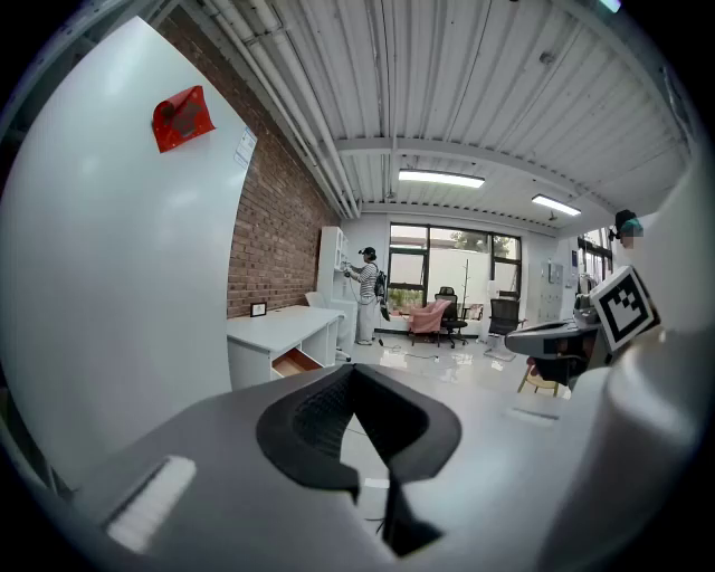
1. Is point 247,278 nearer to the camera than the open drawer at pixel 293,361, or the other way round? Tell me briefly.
Looks like the open drawer at pixel 293,361.
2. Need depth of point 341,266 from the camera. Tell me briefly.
2.92 metres.
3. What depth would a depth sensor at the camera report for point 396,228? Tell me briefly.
Around 3.93 metres.
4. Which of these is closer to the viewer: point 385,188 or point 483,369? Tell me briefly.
Point 483,369 sits closer.
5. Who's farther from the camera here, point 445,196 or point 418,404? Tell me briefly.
Point 445,196 lies farther out.
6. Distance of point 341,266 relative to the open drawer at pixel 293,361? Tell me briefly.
I'd say 2.06 metres.
